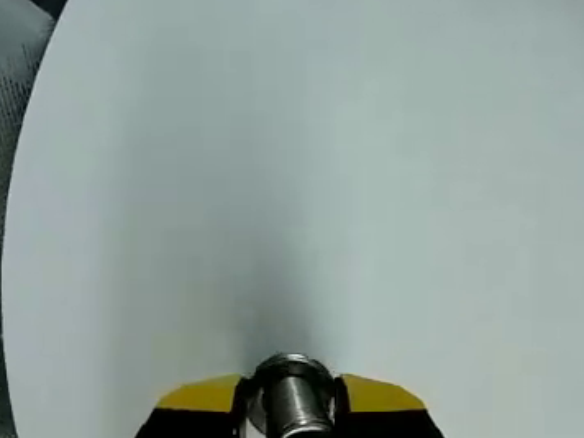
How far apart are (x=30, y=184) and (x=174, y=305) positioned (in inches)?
3.88

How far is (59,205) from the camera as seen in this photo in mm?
137

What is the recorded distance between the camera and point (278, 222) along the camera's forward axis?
147 millimetres

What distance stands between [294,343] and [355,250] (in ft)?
0.155

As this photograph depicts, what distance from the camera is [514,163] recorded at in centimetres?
17.0

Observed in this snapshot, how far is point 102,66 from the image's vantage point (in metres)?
0.155

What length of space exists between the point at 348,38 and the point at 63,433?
25.2 cm

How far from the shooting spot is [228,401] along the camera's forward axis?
0.080 meters

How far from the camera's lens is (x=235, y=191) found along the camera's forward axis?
0.147m

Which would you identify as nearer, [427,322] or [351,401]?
[351,401]

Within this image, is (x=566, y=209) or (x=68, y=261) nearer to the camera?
(x=68, y=261)

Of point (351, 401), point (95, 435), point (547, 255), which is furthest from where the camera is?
point (547, 255)

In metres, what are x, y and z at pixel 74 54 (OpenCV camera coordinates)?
(-0.124, -0.096, 0.155)

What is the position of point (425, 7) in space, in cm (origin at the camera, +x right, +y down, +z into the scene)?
(9.1, -14.3, 19.0)

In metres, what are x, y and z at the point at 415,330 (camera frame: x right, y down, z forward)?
(0.056, 0.049, 0.143)

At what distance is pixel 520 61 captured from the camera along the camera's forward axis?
0.193 m

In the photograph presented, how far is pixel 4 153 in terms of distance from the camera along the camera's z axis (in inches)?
5.92

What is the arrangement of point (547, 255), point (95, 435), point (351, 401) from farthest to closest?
point (547, 255) → point (95, 435) → point (351, 401)

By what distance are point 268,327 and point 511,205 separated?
0.142m

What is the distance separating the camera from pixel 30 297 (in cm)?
12.5

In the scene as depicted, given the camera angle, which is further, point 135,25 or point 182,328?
point 135,25

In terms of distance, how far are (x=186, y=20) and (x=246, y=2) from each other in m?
0.037

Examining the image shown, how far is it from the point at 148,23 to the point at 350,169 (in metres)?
0.140
